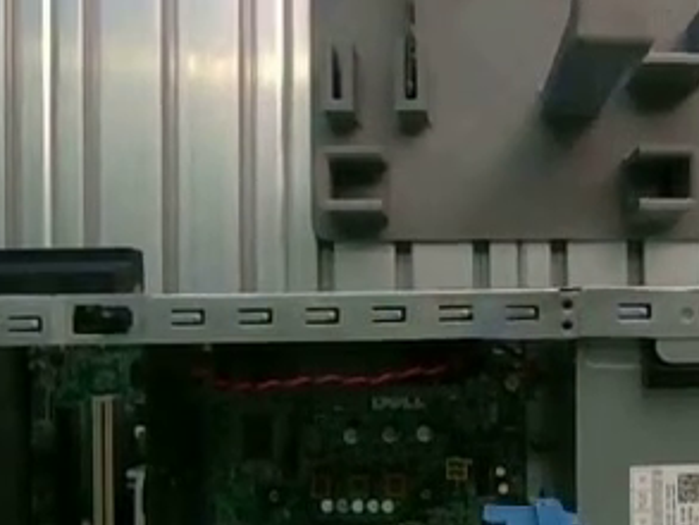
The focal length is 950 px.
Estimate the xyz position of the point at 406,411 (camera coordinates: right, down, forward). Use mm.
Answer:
(29, 74, 465)

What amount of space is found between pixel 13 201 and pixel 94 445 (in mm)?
134

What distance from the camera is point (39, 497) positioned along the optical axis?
18.87 inches

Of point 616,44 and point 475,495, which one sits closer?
point 616,44

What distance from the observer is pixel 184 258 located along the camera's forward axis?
49.8cm

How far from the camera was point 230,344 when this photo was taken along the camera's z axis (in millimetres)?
325

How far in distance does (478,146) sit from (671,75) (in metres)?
0.101

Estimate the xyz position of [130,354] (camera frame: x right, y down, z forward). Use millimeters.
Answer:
(-106, 46, 482)

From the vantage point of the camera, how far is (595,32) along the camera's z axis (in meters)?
0.339

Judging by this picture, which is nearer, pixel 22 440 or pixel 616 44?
pixel 616 44

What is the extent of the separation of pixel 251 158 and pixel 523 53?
0.148 m

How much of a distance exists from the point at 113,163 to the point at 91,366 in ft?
0.341

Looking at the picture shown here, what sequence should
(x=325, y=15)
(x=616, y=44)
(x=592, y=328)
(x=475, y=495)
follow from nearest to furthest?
1. (x=592, y=328)
2. (x=616, y=44)
3. (x=475, y=495)
4. (x=325, y=15)

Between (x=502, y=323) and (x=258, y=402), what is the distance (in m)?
0.196

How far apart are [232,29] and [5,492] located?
25.1 centimetres

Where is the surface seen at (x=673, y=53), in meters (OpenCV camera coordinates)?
(0.153, -0.099, 0.436)

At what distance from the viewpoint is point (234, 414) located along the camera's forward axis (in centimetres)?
47.5

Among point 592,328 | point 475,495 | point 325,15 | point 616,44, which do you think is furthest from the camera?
point 325,15

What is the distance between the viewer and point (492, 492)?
0.454 m

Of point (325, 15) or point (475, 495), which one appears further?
point (325, 15)

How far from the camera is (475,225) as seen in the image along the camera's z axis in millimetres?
476

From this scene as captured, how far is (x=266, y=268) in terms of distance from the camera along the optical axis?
1.618ft

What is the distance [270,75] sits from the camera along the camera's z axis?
0.502 meters
